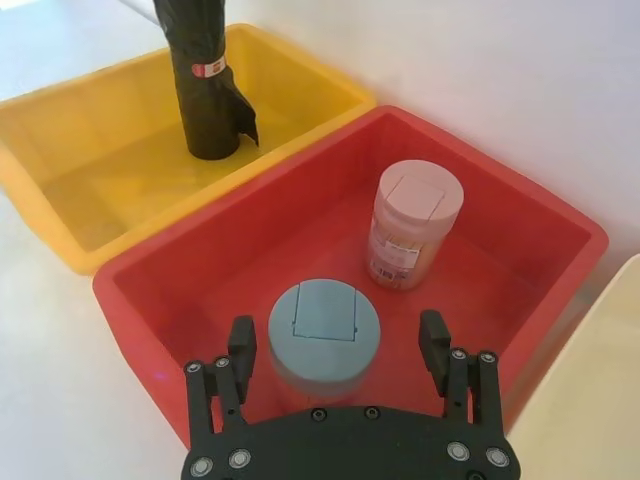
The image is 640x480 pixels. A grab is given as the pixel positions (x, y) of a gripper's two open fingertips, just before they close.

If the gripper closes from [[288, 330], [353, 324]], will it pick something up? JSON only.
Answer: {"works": false, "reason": "too_narrow"}

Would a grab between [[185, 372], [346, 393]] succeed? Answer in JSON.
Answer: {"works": false, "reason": "finger_hits_object"}

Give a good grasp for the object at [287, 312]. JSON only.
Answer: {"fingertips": [[251, 346], [394, 362]]}

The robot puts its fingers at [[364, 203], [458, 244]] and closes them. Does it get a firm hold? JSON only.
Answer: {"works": true}

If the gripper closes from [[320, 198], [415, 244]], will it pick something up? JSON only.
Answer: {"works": false, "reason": "finger_hits_object"}

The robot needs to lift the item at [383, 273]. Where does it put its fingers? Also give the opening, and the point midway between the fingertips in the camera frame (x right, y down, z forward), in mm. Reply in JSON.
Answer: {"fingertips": [[357, 205], [465, 239]], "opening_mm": 71, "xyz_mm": [56, -12, 251]}

